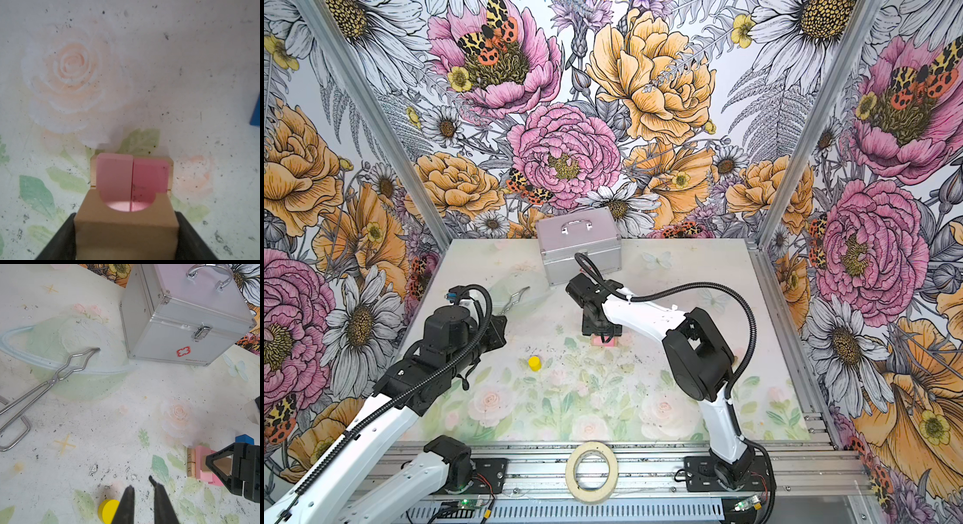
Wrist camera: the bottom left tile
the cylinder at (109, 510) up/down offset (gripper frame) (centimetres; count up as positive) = -15
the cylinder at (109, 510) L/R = left
